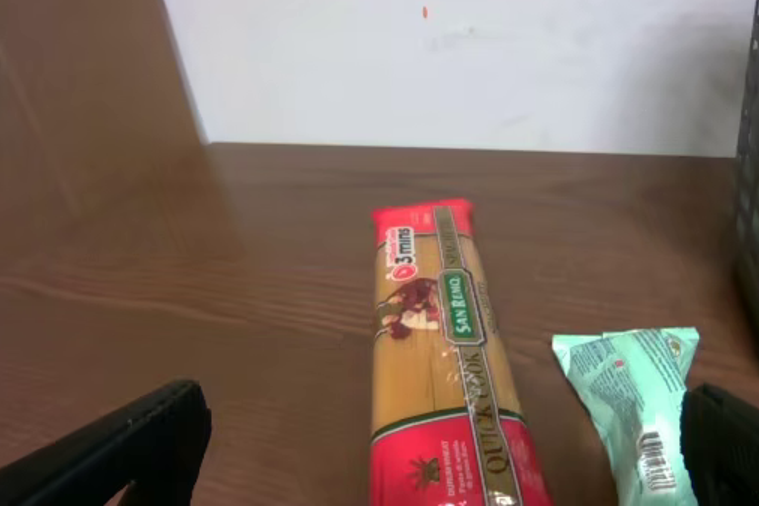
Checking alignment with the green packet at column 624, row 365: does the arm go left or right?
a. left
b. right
b
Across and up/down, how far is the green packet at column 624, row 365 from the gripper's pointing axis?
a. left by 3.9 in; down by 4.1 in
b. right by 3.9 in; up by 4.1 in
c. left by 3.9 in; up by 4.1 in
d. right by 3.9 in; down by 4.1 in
d
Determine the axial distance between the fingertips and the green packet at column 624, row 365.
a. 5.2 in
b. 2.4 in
a
